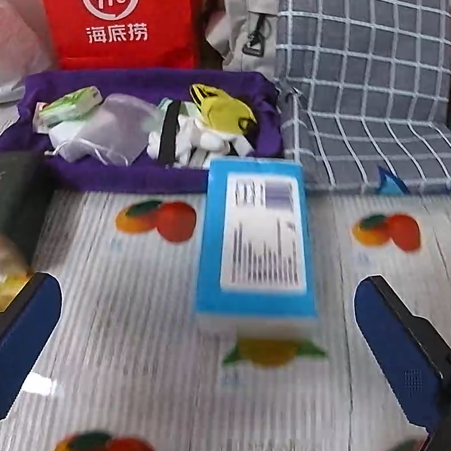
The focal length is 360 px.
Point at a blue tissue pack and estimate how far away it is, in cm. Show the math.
Position in the image: (257, 266)
Edge pixels: (201, 246), (309, 249)
Apparent span = sqrt((309 - 201)^2 + (249 - 246)^2) = 108 px
Real span: about 8.6 cm
Distance = focal length * real span / apparent span = 360 * 8.6 / 108 = 28.7 cm
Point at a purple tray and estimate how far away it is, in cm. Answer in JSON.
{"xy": [145, 175], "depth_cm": 36.6}
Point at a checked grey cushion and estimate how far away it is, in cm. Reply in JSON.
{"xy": [363, 42], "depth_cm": 41.4}
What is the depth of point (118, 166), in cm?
36.8
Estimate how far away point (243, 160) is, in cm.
33.8
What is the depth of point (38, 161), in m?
0.35
